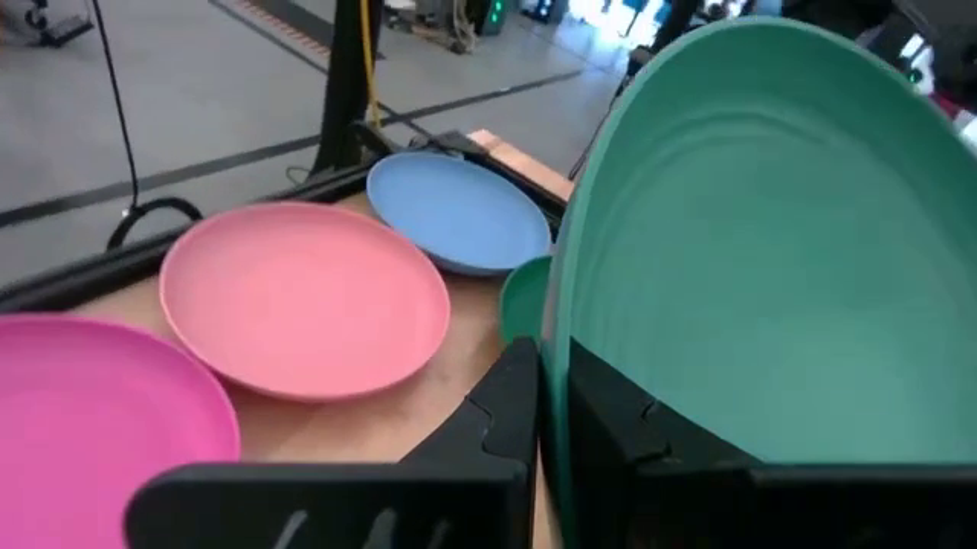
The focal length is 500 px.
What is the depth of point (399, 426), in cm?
32.8
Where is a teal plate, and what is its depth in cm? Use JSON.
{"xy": [765, 281], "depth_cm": 15.6}
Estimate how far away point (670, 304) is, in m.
0.144
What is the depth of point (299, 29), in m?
3.471
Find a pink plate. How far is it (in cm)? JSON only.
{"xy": [303, 295], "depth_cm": 38.4}
